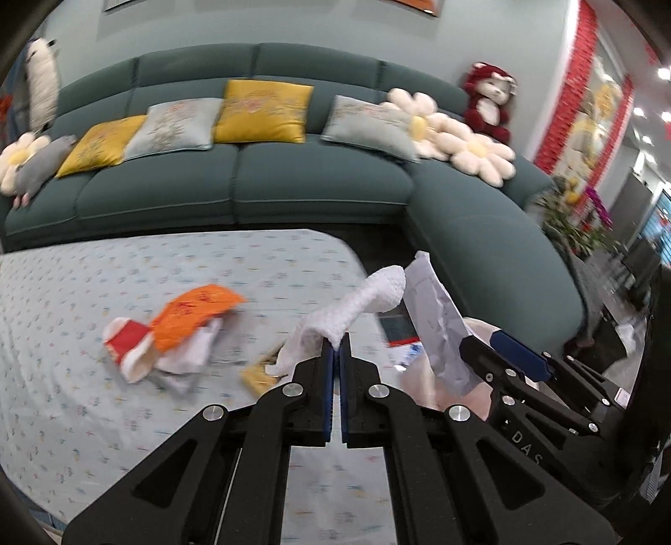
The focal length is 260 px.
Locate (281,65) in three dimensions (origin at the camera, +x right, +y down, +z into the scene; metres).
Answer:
(-0.288, -1.089, 1.011)

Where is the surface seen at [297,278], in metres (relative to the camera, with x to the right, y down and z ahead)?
(-0.067, 0.010, 0.439)

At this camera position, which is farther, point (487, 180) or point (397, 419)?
point (487, 180)

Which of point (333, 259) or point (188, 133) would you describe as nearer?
point (333, 259)

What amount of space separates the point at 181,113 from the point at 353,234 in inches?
39.95

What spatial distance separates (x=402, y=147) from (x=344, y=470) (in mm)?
1126

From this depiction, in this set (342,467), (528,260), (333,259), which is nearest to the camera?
(342,467)

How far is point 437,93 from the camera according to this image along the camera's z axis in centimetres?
126.3

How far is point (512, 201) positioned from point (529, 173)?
0.978 feet

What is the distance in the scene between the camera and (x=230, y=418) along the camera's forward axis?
67mm

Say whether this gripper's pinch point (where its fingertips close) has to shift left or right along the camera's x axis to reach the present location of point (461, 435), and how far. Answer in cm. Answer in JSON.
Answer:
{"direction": "right", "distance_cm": 3.6}

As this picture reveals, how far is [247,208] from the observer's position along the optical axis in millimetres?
844

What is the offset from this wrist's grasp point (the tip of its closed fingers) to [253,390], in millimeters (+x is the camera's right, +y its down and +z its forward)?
(-105, 114, 160)

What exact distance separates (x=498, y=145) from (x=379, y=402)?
1.735 metres

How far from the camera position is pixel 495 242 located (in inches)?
28.99

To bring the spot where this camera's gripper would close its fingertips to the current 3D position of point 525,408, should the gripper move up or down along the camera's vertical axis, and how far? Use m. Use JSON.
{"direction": "down", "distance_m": 0.024}

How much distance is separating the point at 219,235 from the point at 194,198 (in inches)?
16.19

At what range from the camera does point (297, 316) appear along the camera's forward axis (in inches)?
15.15

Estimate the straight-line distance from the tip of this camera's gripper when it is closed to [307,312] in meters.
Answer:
0.268

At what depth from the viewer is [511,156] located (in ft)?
3.885

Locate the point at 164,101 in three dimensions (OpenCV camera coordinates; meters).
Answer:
(-0.874, -0.871, 0.874)

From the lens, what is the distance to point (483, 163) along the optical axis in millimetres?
1173

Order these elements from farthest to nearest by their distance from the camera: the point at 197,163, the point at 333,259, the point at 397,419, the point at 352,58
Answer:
1. the point at 352,58
2. the point at 197,163
3. the point at 333,259
4. the point at 397,419

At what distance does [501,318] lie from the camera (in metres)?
0.572

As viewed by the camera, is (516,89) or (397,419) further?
(516,89)

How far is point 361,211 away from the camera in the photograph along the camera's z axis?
98.6cm

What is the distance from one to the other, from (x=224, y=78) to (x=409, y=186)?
1.101 m
